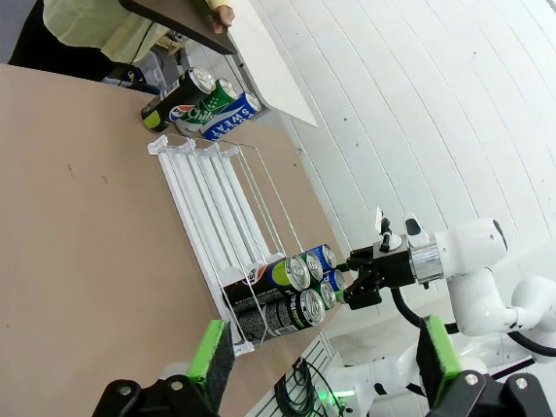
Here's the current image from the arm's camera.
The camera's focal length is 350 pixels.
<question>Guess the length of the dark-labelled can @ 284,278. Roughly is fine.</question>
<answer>133 mm</answer>
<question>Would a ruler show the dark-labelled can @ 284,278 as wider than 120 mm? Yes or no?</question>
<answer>no</answer>
